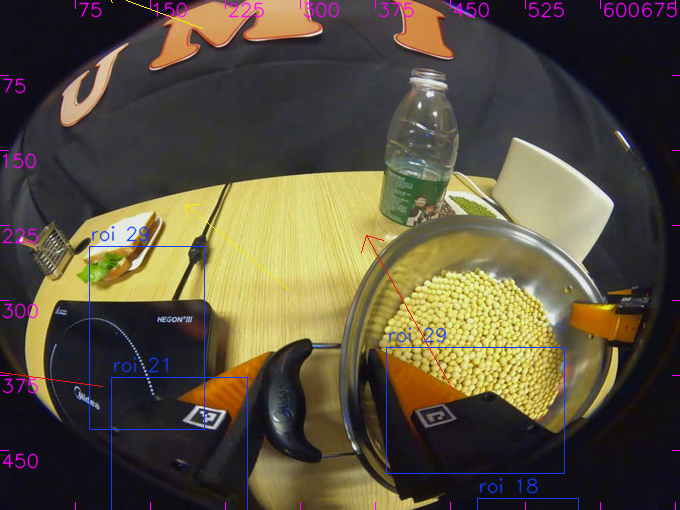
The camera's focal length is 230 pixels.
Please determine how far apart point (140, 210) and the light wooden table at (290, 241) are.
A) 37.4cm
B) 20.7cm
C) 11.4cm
A) 37.4cm
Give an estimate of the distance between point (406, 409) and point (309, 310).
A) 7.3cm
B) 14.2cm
B) 14.2cm
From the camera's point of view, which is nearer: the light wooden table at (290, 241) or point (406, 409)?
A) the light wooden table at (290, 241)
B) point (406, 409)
B) point (406, 409)
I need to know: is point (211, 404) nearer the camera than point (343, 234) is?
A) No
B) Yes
B) Yes
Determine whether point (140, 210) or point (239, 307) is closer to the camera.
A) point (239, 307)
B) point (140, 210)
A) point (239, 307)
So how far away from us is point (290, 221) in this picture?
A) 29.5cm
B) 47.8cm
A) 29.5cm
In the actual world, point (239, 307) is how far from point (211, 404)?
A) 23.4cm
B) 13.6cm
B) 13.6cm
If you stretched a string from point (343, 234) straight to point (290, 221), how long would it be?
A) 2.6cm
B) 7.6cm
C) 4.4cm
B) 7.6cm
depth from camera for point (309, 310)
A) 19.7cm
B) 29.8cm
A) 19.7cm
